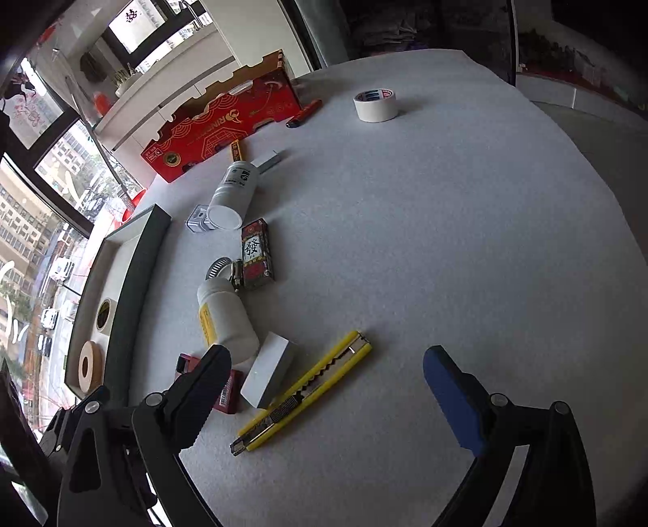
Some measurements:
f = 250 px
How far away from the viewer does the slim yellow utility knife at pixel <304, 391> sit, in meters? 0.143 m
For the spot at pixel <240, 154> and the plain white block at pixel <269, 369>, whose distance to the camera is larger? the spot at pixel <240, 154>
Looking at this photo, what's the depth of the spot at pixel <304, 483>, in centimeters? 11.8 cm
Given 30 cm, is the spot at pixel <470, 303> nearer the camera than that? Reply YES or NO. YES
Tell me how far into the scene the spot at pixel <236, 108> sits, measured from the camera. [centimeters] 30.4 cm
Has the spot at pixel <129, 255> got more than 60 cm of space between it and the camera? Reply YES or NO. NO
